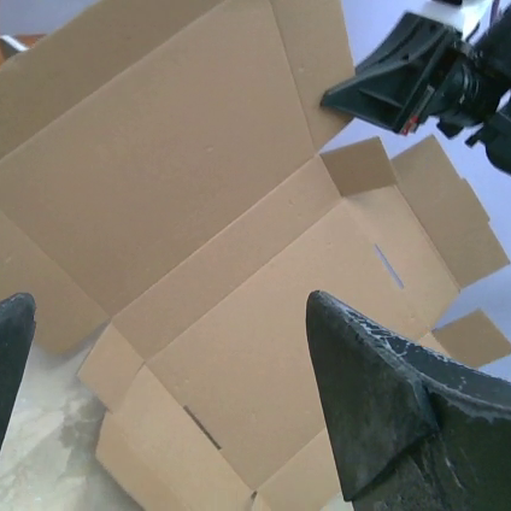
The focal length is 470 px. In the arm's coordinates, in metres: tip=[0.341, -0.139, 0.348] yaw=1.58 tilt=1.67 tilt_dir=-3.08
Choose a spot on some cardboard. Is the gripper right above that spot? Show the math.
Cardboard: at (131, 176)
Where the gripper would land: below the picture
Gap right in the picture ≈ 0.010 m
Gap up in the picture ≈ 0.219 m
Picture right, in the arm's axes = (cos(yaw), sin(yaw)) = (cos(1.58), sin(1.58)) = (-0.009, 1.000)
Picture up, in the arm's axes = (-sin(yaw), cos(yaw)) = (-1.000, -0.009)
Move = gap right · picture right + gap up · picture up = 0.010 · (-0.009, 1.000) + 0.219 · (-1.000, -0.009) = (-0.219, 0.008) m
New position = tip + move = (0.341, -0.139) + (-0.219, 0.008) = (0.122, -0.131) m
Distance to move = √((-0.219)² + 0.008²) = 0.219 m
Lined up (within 0.02 m)? 0.219 ≥ 0.02, so no
